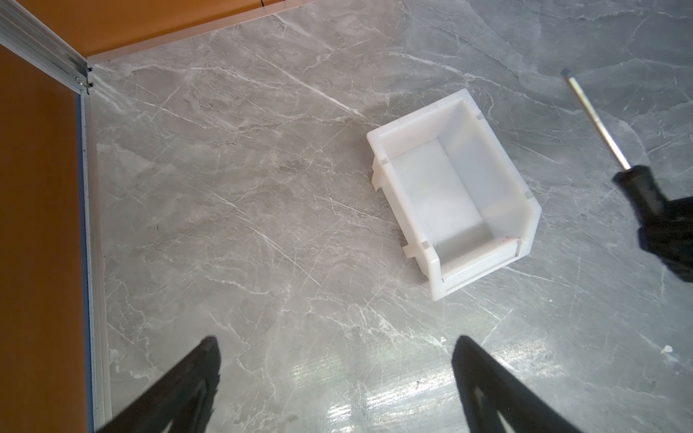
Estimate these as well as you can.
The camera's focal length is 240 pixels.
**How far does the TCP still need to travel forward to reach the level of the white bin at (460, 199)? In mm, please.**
Close to 229mm.

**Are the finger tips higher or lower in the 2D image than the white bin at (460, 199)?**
The finger tips are lower in the 2D image.

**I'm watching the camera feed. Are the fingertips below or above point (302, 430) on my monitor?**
The fingertips appear above point (302, 430) in the image.

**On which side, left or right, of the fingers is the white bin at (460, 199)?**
Looks like right.

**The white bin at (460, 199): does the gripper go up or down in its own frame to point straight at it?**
Go down.

